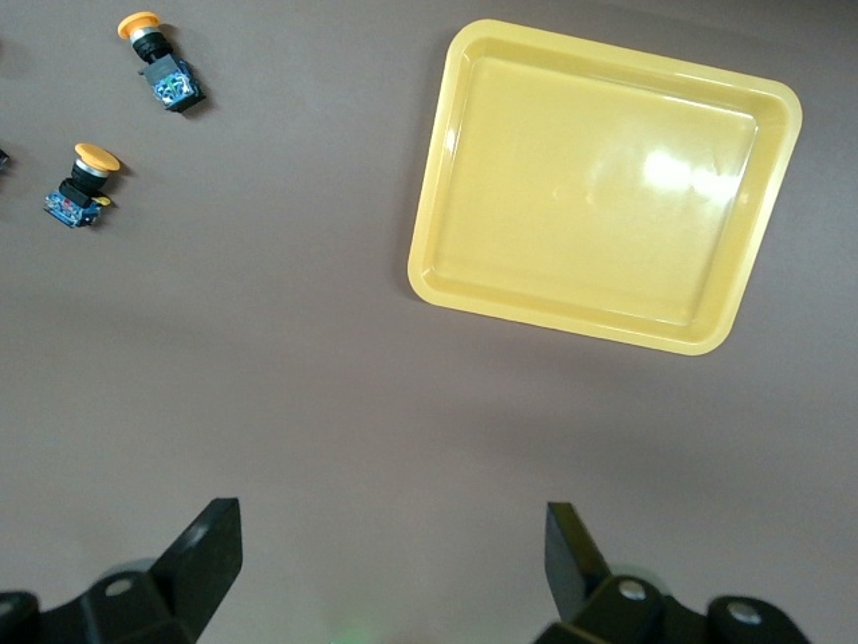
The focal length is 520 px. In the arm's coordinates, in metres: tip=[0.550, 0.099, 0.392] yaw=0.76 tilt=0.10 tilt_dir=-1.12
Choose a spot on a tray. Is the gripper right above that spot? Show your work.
Tray: at (603, 180)
Going straight down, the gripper lands at: (429, 304)
Error right in the image ≈ 0.176 m
Error up in the image ≈ 0.121 m
Image right, in the arm's axes = (cos(yaw), sin(yaw)) = (cos(0.76), sin(0.76)) = (0.725, 0.689)
Image up, in the arm's axes = (-sin(yaw), cos(yaw)) = (-0.689, 0.725)
Move = error right × image right + error up × image up = 0.176 × (0.725, 0.689) + 0.121 × (-0.689, 0.725) = (0.044, 0.209) m
Goal = tip + move = (0.550, 0.099) + (0.044, 0.209) = (0.594, 0.308) m
Distance to move = √(0.044² + 0.209²) = 0.214 m
Lined up (within 0.02 m)? 0.214 ≥ 0.02, so no
